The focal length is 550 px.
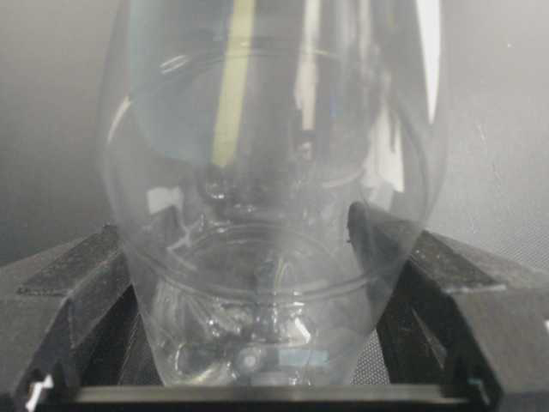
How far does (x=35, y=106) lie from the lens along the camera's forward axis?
25.5cm

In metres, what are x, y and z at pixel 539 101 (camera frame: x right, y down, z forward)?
(0.145, -0.053, 0.286)

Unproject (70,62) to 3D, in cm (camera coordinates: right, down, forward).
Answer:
(-9.6, -7.0, 27.0)

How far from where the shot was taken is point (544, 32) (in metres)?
0.315

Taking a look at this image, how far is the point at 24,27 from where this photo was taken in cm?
28.7

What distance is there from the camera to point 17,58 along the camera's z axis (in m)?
0.274

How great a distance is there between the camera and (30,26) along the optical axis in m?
0.287

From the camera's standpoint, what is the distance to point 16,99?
0.261 meters

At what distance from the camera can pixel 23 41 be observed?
281 mm

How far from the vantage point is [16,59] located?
0.274 meters

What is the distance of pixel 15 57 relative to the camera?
0.274 m
